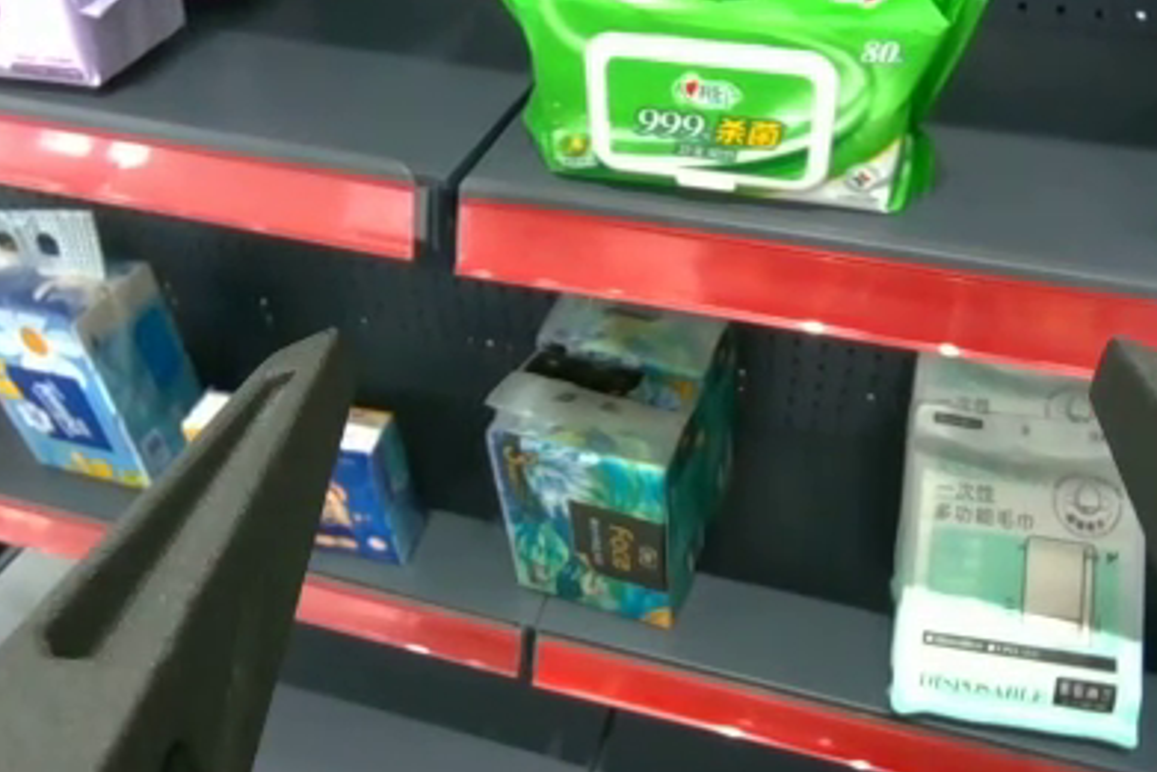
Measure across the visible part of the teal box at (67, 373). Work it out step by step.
True span ~ 15.6 cm
Opposite edges: (6, 409), (167, 315)
Apparent span = sqrt((167 - 6)**2 + (409 - 315)**2) = 186 px
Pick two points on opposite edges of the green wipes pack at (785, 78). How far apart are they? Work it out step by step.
True span ~ 18.4 cm
Opposite edges: (534, 62), (939, 88)
Apparent span = sqrt((939 - 534)**2 + (88 - 62)**2) = 406 px
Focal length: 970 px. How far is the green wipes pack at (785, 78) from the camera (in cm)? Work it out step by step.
Distance from the camera = focal length * true span / apparent span = 970 * 18.4 / 406 = 44.0 cm
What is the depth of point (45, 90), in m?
0.547
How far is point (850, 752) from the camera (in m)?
0.708
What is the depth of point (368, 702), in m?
1.052
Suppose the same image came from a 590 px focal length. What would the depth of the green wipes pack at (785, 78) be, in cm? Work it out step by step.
Distance from the camera = focal length * true span / apparent span = 590 * 18.4 / 406 = 26.7 cm
